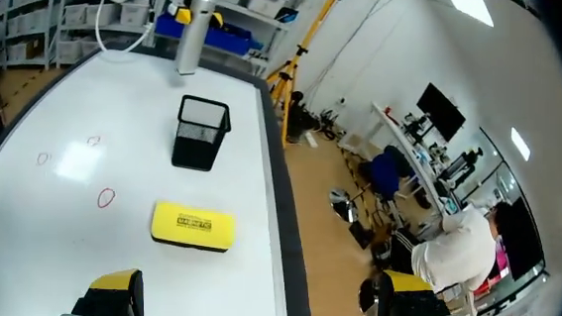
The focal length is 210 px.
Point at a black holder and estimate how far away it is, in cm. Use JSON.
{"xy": [199, 144], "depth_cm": 30.1}
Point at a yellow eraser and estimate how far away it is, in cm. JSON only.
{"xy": [181, 226], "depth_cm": 25.0}
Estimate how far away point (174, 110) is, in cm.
41.5
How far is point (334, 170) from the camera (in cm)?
212.3
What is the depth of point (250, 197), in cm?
36.0
